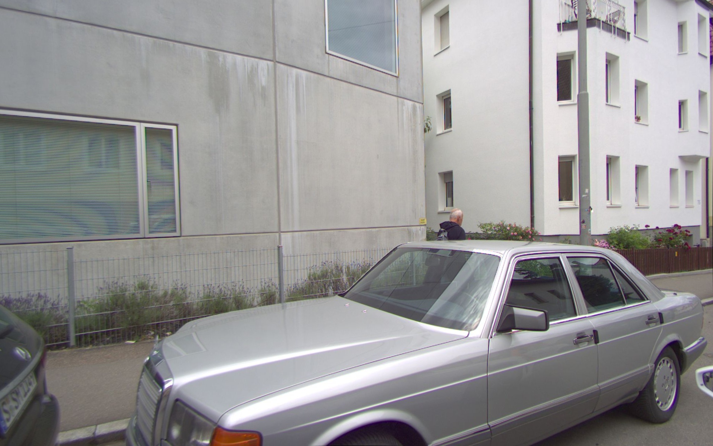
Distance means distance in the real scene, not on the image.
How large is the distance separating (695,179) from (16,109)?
79.3 feet

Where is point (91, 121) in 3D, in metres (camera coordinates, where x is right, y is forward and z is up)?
(-3.79, 5.18, 1.42)

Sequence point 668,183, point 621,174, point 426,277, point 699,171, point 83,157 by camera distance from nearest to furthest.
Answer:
point 426,277 → point 621,174 → point 83,157 → point 668,183 → point 699,171

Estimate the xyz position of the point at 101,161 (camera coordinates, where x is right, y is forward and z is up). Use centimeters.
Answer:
(-1104, 1564, 265)

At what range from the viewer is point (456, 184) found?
14452 millimetres

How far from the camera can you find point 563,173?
1536 centimetres

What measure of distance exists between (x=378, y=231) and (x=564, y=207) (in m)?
7.15

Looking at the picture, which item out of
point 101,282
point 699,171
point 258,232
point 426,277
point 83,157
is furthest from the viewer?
point 699,171

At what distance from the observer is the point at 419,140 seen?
9087 mm

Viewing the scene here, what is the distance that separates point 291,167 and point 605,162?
11.3m

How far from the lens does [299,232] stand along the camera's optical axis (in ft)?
22.3

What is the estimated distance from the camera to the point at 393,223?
333 inches

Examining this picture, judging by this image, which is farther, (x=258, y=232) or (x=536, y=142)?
(x=536, y=142)

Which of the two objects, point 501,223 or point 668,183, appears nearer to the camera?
point 501,223

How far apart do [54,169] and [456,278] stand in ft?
57.9

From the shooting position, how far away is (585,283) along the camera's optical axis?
130 inches

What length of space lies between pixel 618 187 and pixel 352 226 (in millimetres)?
10136

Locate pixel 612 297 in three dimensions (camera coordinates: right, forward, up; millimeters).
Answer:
(2196, 3164, -599)

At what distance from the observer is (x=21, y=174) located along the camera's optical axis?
14.3 meters

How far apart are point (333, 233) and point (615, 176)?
34.7 ft

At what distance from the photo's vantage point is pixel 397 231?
8.55m

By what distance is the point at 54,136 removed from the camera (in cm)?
1486
